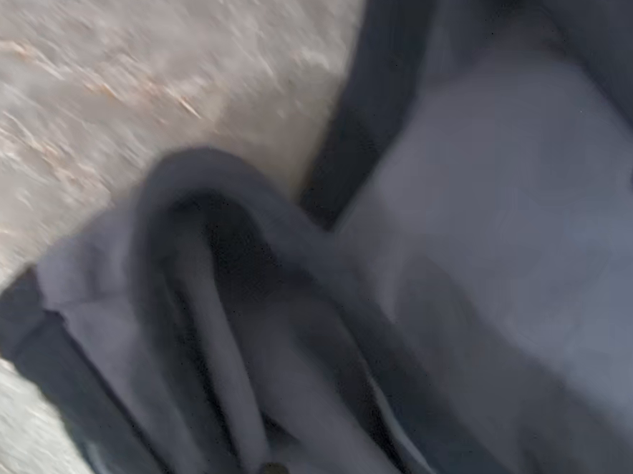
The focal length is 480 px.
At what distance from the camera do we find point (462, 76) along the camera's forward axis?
0.373 feet

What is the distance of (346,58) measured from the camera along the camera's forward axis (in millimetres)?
112

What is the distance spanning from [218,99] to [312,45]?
2.4 cm

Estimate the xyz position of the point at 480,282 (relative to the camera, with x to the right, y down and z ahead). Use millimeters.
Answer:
(36, 10, 117)

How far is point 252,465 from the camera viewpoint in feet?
0.302

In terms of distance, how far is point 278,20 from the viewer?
10.9 centimetres

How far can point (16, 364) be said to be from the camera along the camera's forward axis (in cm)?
10.9

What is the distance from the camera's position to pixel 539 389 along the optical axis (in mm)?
121

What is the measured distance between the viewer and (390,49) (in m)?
0.111

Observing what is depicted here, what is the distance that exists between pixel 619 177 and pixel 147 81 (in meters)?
0.106

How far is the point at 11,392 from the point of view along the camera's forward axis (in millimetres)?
111

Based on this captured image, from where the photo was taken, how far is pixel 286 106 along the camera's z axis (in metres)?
0.112

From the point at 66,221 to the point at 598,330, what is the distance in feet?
0.410

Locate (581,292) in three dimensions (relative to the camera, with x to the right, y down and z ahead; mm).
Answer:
(57, 12, 118)

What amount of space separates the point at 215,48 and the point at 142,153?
1.12 inches

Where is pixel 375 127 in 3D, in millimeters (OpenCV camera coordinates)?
(12, -23, 112)

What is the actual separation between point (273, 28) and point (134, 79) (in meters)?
0.034
